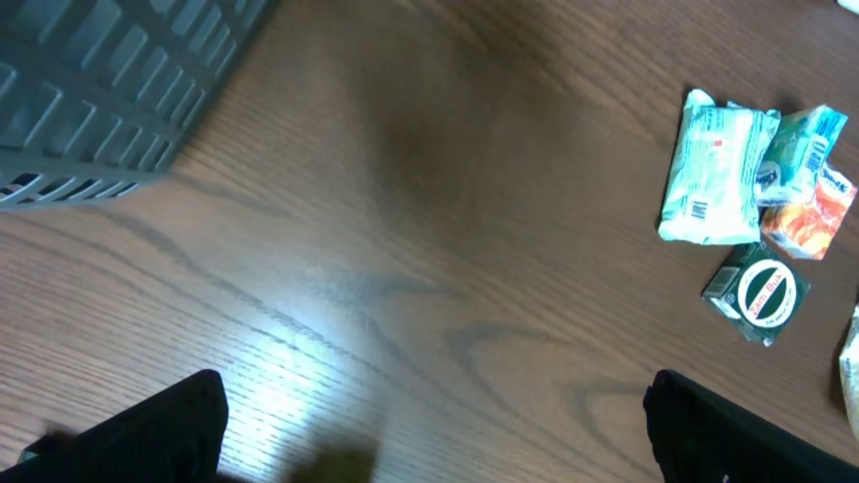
From the tips of the fingers, how far forward along the approach axis is the chip bag located at (712, 216)? -> 248 mm
I need the approach-axis distance from the fingertips to the round logo located at (768, 283). -> 236 mm
Sideways, where's the chip bag located at (712, 216) compared to the fingertips? -> 222 mm to the right
How far to the side of the end effector does the round logo located at (768, 283) lie? -> 277 mm to the right
